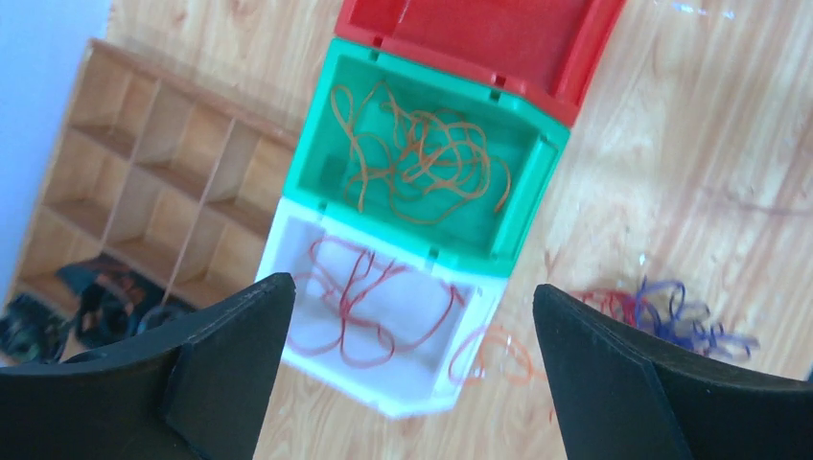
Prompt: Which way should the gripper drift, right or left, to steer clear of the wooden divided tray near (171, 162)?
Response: right

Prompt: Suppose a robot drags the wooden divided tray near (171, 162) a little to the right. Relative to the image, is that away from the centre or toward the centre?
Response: toward the centre

